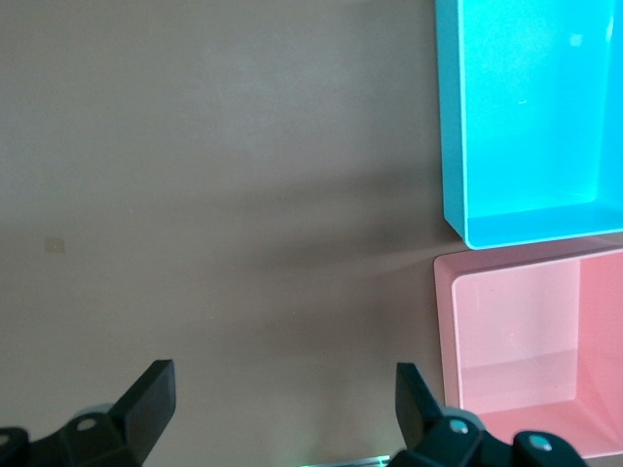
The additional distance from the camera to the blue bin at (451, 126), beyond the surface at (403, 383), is 32.3 centimetres.
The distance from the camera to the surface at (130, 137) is 50.6 centimetres.
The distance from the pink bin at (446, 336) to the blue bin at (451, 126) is 29.2 centimetres.
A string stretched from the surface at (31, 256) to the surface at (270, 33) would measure 46.7 centimetres.
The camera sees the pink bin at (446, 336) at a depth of 54.3 centimetres.
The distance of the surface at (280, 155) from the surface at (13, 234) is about 40.6 centimetres.
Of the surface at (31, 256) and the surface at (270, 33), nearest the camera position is the surface at (270, 33).
